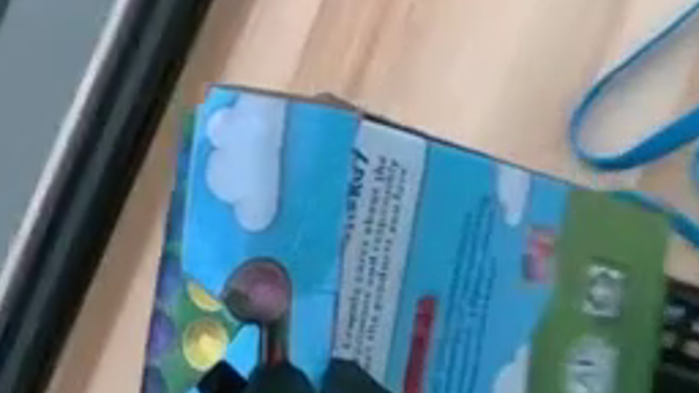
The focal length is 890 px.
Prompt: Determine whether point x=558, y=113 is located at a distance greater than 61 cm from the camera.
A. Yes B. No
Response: B

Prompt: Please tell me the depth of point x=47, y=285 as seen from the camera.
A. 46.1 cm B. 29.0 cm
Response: B

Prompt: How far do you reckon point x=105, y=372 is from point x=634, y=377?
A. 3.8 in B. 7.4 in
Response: B

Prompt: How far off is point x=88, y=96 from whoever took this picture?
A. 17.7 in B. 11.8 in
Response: B

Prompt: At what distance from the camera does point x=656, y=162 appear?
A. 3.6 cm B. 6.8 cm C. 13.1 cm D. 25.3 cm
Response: D

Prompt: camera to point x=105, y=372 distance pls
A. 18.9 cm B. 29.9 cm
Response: B

